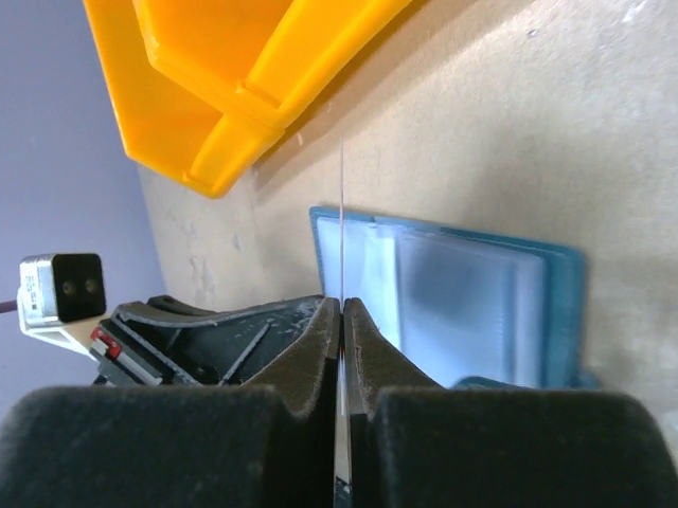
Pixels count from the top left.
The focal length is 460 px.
deeper object, point (77, 258) vs point (214, 34): point (77, 258)
point (557, 55) distance from lens: 0.135m
closest to lens, point (534, 203) or point (1, 267): point (534, 203)
point (666, 375) range from camera: 0.127m
camera-to-point (427, 135) distance: 0.185m
point (427, 135) → point (666, 375) length: 0.116m
